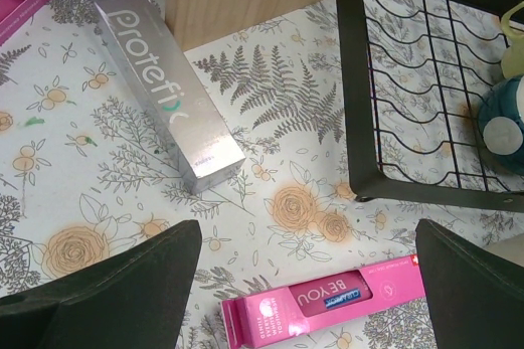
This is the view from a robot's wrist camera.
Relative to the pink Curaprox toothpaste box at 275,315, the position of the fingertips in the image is higher.
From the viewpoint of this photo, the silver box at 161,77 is 0.308 m away.
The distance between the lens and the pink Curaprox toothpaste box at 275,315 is 0.283 m.
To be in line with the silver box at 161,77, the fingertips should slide 0.116 m to the left.
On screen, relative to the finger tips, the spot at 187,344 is lower.
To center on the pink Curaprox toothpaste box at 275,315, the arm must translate left.
